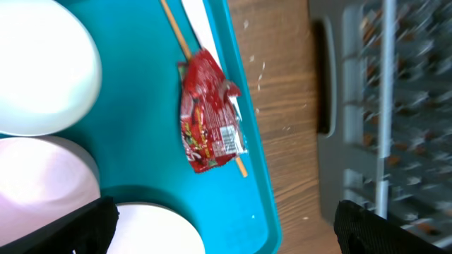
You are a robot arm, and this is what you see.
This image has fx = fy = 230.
The small red wrapper: how wide?
6.0 cm.
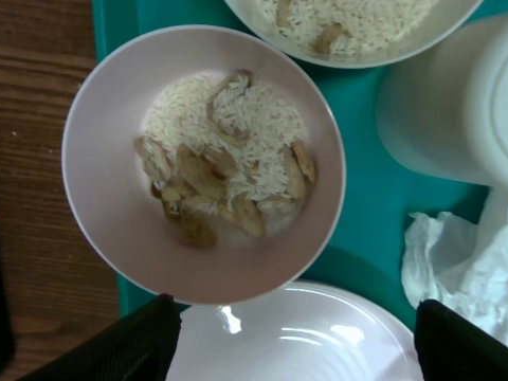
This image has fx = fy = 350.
The bowl at pixel 214,275: how wide?
11.8 cm.
